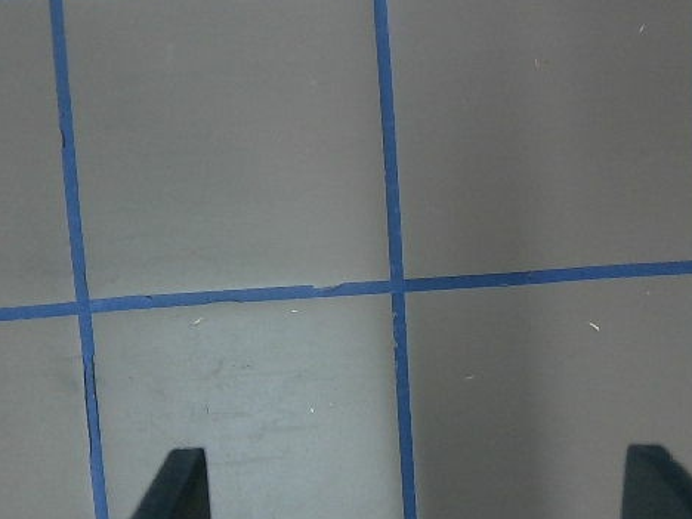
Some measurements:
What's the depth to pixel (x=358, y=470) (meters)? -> I'd estimate 0.530 m.
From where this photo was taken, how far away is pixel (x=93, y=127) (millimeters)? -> Looks like 530 mm.
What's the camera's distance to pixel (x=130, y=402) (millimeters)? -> Estimated at 535 mm.
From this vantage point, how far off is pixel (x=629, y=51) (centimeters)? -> Maybe 51.4 cm.
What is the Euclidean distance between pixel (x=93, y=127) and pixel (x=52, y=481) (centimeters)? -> It's about 27.6 cm.
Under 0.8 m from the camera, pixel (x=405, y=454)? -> yes
